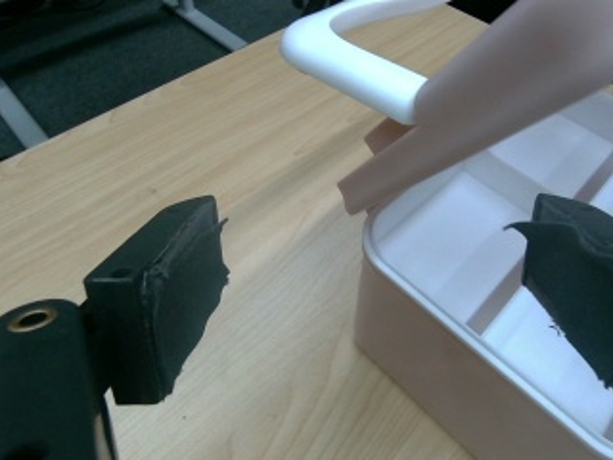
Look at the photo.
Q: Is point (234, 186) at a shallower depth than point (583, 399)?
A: nope
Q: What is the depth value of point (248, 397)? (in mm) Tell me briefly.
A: Estimated at 287 millimeters.
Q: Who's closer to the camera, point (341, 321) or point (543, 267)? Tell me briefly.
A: Point (543, 267) is closer.
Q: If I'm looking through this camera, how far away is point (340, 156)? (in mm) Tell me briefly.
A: About 416 millimeters from the camera.
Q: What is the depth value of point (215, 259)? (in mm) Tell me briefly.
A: It's roughly 100 millimeters from the lens.
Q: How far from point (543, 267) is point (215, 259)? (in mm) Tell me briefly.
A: That's roughly 74 millimeters.
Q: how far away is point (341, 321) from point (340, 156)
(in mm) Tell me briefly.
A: I get 175 millimeters.
